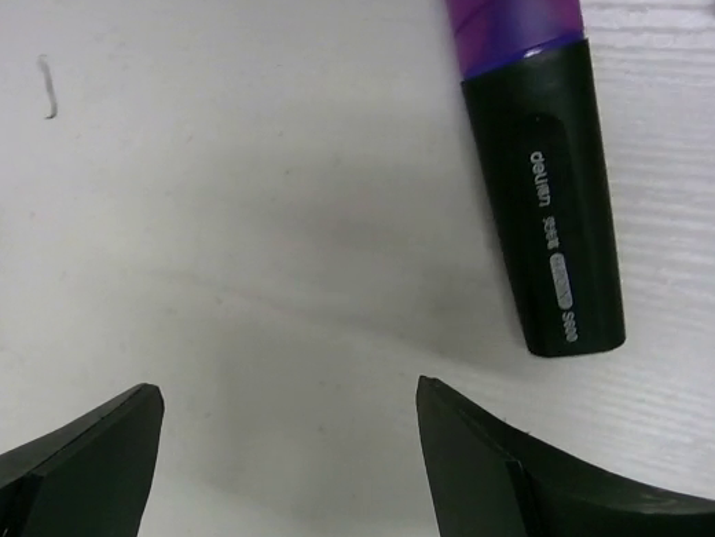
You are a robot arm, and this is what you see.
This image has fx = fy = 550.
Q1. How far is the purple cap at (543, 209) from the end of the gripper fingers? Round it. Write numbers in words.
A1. Three inches.

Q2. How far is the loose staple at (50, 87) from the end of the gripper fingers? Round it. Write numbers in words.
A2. Five inches.

